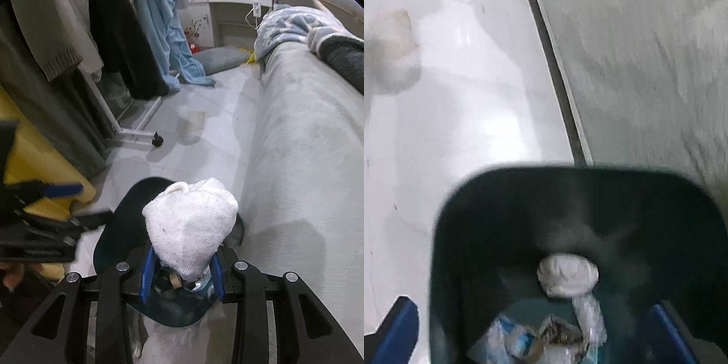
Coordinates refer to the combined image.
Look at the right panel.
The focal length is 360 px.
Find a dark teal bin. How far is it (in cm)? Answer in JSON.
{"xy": [580, 176], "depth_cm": 26.3}
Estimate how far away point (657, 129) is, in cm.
31.3
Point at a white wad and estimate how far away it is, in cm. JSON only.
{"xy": [566, 275], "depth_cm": 45.5}
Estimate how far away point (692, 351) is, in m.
0.081
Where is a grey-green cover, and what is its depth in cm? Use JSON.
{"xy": [709, 27], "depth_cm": 23.4}
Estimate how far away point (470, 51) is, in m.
0.632
